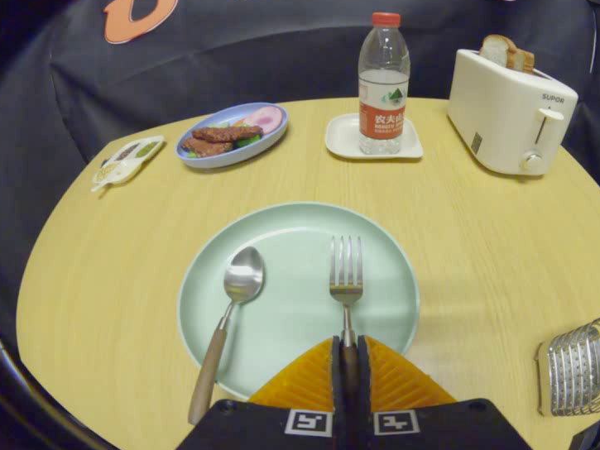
Of the two, the plate at pixel column 292, row 311 and the spot at column 272, row 198, the farther is the spot at column 272, row 198.
From the lens, the spot at column 478, row 354 is about 15.5 centimetres away.
The distance from the camera to the spot at column 448, row 350 comes out to 16.7 centimetres.
The range from the camera to the spot at column 529, row 385 is 11.4 centimetres.
From the viewpoint of this photo, the spot at column 218, row 76 is 58.7 centimetres away.
The estimated depth of the spot at column 196, row 77 from the camera is 58.4 centimetres.
The spot at column 145, row 113 sits 65.6 centimetres from the camera.
